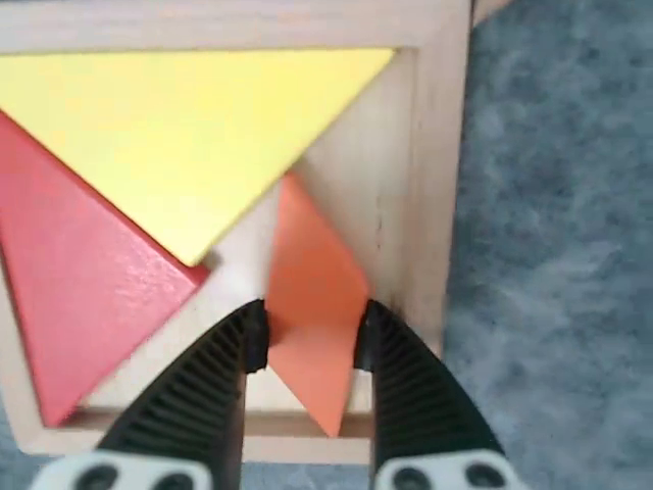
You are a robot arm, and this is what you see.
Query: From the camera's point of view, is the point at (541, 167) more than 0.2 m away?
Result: No
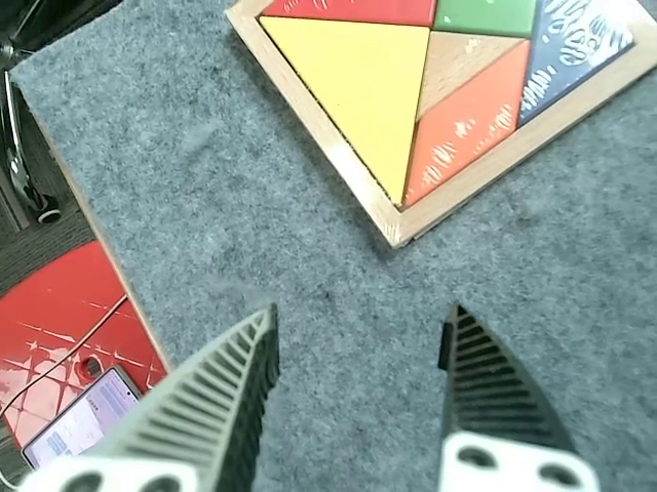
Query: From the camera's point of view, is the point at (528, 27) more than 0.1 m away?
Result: Yes
